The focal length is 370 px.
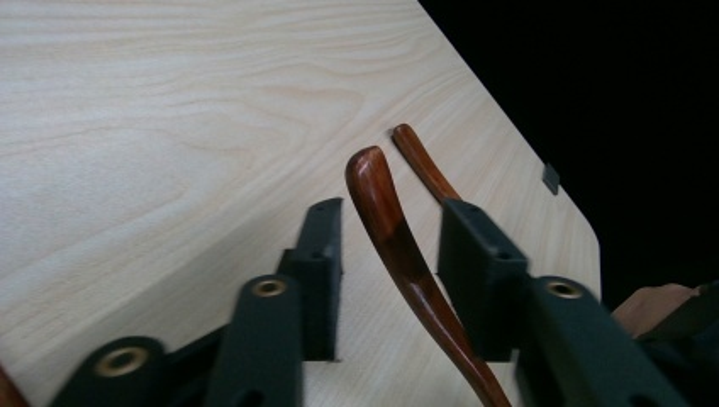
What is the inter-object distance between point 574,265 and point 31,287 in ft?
1.082

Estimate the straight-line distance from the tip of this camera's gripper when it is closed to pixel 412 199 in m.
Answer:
0.085

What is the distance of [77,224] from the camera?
9.3cm

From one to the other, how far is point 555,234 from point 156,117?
29.6 centimetres

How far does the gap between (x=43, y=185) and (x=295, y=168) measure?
0.265 ft

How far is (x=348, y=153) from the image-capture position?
180mm

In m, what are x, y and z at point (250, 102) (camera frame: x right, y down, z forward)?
(-0.046, -0.042, 0.153)

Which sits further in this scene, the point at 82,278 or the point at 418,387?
the point at 418,387

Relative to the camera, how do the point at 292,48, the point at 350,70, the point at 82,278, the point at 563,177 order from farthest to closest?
the point at 563,177 → the point at 350,70 → the point at 292,48 → the point at 82,278

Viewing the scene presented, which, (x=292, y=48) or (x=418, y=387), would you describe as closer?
(x=418, y=387)

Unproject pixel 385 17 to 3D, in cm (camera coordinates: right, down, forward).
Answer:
(2.1, -15.0, 29.5)

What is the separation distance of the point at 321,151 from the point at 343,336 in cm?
8.1

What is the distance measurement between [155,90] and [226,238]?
0.059 meters

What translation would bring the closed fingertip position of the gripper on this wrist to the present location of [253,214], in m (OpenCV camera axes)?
(-0.046, -0.004, 0.015)

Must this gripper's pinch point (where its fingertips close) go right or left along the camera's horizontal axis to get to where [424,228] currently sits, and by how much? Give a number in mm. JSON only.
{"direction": "right", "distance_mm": 24}

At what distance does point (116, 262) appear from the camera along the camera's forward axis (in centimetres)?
9.5

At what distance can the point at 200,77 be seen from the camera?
14.3 cm

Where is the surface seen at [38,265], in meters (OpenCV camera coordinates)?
(-0.074, 0.014, 0.084)

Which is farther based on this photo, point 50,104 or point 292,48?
point 292,48

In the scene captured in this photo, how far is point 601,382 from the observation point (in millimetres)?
47

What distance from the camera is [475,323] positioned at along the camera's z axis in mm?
80

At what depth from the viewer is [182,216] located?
0.367 feet

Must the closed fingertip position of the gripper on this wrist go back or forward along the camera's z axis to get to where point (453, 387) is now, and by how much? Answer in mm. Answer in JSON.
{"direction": "forward", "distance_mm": 35}

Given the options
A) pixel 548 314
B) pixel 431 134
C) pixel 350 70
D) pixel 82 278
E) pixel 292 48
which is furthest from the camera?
pixel 431 134

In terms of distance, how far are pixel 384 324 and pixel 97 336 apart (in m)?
0.092

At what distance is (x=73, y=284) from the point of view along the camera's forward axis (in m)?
0.087

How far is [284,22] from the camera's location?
198 mm
